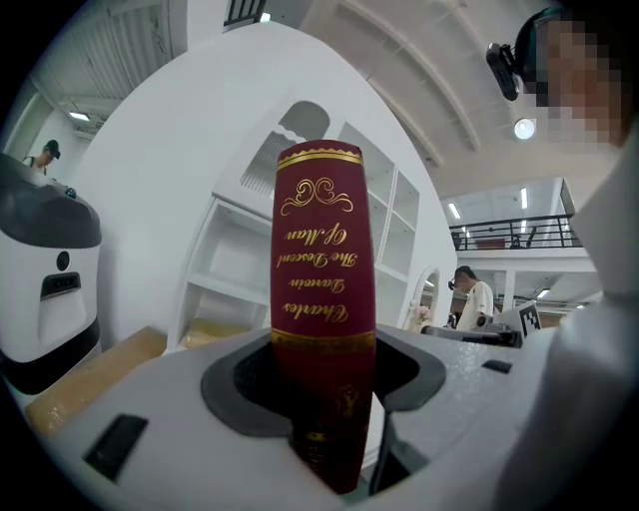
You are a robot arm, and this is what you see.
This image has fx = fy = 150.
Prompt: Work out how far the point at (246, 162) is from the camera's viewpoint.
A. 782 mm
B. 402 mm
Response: B

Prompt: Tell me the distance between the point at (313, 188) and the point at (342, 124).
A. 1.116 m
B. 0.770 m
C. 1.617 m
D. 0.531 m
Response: B

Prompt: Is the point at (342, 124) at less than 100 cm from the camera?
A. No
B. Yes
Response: B

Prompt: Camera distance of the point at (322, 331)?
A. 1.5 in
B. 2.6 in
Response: B

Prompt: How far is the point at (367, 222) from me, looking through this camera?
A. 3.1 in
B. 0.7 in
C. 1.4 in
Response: A

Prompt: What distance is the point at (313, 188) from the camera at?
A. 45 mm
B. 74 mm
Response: B

